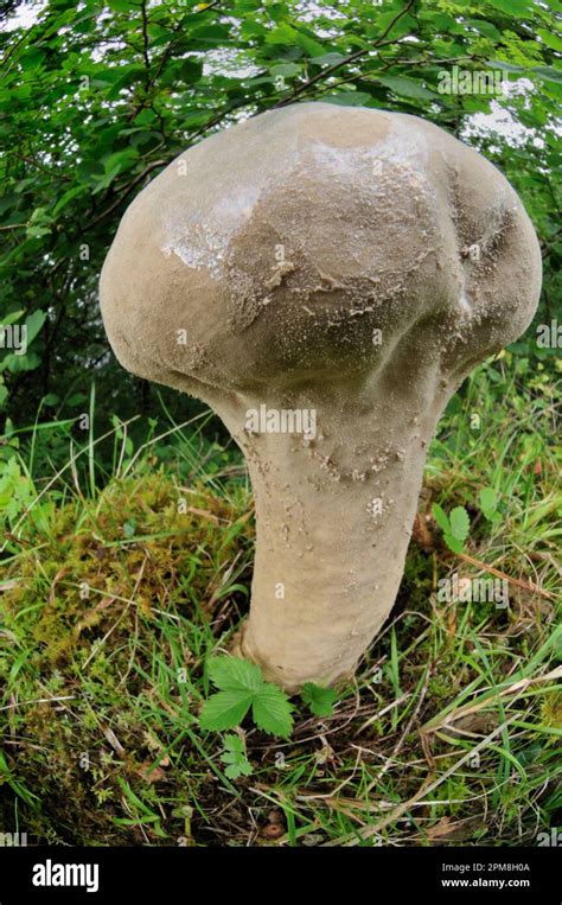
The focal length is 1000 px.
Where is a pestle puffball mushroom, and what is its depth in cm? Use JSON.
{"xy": [324, 341], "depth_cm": 19.7}
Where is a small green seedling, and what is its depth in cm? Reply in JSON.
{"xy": [244, 698], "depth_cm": 24.9}
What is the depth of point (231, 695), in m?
0.250
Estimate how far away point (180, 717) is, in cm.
26.5
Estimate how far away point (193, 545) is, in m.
0.310
